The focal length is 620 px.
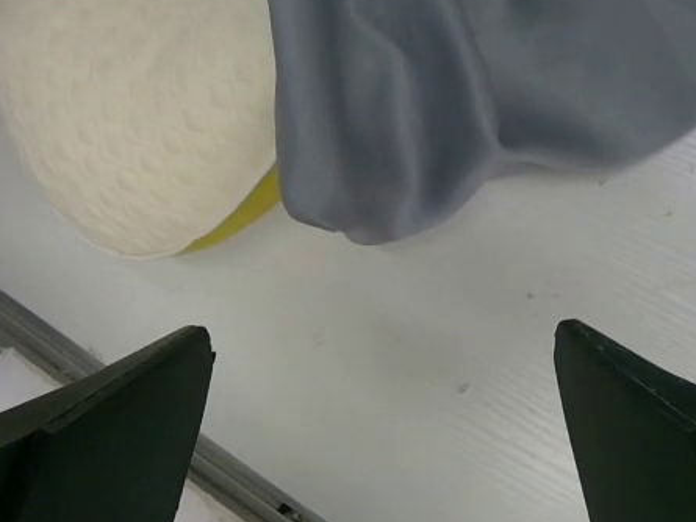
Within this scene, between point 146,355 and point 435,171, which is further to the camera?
point 435,171

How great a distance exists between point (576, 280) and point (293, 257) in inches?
6.09

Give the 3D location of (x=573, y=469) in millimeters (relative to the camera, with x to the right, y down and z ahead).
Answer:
(112, 104, 294)

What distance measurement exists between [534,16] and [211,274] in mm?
229

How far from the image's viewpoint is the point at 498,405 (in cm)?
30.8

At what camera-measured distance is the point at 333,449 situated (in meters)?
0.351

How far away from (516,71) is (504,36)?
1.7cm

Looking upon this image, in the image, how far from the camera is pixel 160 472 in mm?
120

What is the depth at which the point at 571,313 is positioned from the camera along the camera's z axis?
28.7 centimetres

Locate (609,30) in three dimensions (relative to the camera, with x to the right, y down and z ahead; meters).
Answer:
(0.119, -0.105, 0.266)

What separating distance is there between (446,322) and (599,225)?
9.1 cm

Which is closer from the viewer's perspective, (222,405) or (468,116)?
(468,116)

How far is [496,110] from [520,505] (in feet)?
0.655

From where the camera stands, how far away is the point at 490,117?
27.2 centimetres

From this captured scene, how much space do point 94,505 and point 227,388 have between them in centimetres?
28.7

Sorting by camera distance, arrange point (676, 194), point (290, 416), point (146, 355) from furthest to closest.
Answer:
point (290, 416), point (676, 194), point (146, 355)

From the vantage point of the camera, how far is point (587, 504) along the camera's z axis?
12.0cm

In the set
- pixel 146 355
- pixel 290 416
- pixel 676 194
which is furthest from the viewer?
pixel 290 416

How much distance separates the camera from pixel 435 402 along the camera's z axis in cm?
32.2

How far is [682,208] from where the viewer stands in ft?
0.855

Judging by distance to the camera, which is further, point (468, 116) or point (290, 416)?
point (290, 416)

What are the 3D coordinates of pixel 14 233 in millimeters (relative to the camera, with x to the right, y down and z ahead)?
(-230, -19, 441)

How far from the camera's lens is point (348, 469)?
34.8cm
